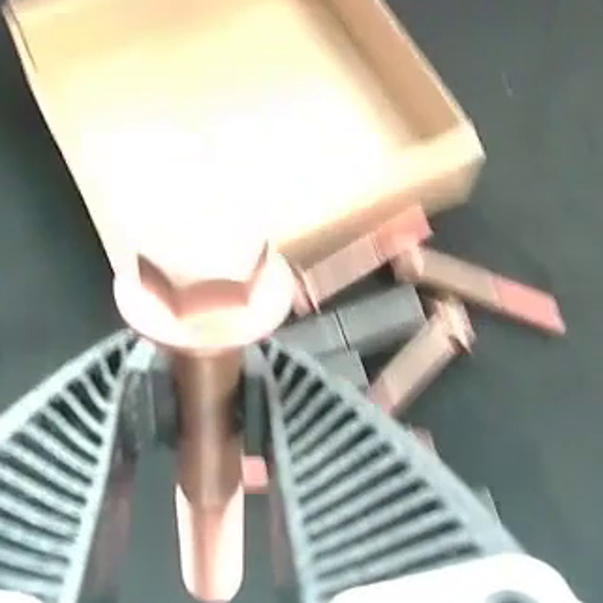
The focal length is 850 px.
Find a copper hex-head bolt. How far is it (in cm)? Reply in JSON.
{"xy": [226, 303], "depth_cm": 11.1}
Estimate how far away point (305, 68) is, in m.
0.478
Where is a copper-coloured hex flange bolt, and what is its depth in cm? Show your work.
Position in the image: (423, 265)
Endpoints: (396, 257), (561, 315)
Apparent size = sqrt((561 - 396)**2 + (315 - 257)**2) = 175 px
Actual size ~ 7.8 cm
Depth = focal length * actual size / apparent size = 850 * 7.8 / 175 = 37.9 cm
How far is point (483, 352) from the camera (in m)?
0.372
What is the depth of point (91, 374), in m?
0.116
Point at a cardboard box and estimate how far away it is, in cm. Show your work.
Position in the image: (222, 72)
Endpoints: (69, 163), (403, 32)
Apparent size = sqrt((403 - 69)**2 + (163 - 32)**2) = 359 px
Actual size ~ 18.9 cm
Depth = focal length * actual size / apparent size = 850 * 18.9 / 359 = 44.7 cm
